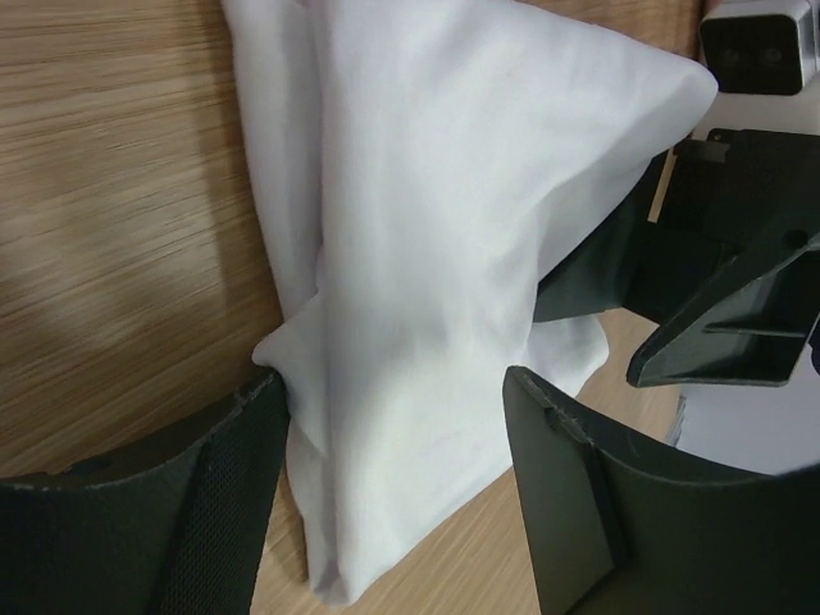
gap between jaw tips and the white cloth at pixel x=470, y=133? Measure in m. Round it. Approximately 0.07 meters.
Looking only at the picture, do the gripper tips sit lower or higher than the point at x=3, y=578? Higher.
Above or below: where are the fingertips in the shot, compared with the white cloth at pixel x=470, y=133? Below.
